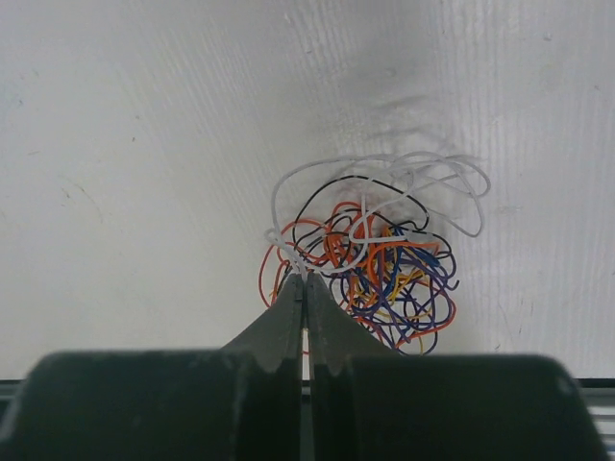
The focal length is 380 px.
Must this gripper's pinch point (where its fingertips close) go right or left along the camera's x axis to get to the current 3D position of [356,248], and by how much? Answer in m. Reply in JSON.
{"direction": "right", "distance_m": 0.033}

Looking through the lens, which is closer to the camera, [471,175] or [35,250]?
[471,175]

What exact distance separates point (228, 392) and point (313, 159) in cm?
20.4

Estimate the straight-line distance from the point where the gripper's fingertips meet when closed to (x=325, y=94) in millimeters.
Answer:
109

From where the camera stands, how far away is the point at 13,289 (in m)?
0.370

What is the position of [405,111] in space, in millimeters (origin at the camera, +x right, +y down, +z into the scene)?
(52, -66, 200)

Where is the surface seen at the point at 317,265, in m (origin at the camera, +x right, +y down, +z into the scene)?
(0.006, 0.021, 0.263)

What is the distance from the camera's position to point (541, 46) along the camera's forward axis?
0.171m

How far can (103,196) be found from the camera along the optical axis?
27.6 centimetres

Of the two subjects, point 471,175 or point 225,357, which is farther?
point 471,175

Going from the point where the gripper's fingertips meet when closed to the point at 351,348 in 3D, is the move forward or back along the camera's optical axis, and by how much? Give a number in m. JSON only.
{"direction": "back", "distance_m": 0.072}

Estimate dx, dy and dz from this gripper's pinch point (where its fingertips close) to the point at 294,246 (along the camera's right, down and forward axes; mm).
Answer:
(-9, -10, 117)

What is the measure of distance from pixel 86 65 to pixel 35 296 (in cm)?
26.3

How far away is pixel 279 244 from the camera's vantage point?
10.35 inches

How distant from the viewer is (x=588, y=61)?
17.1cm

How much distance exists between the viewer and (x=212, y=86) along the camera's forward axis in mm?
212

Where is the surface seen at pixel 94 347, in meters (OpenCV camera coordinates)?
(-0.234, 0.122, 0.407)

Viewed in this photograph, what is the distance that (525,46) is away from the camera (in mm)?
172

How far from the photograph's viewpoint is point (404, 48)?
183 mm

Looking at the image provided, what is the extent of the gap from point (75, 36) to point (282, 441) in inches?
9.67

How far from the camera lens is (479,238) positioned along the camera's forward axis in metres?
0.237

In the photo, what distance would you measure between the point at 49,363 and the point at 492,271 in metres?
0.261

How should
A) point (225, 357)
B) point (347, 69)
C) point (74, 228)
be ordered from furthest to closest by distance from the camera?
point (74, 228) → point (347, 69) → point (225, 357)

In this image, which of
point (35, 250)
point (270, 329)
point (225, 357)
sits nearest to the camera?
point (225, 357)

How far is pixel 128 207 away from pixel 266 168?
118 millimetres

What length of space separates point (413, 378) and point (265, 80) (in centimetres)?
20.1

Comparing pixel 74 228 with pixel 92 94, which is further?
pixel 74 228
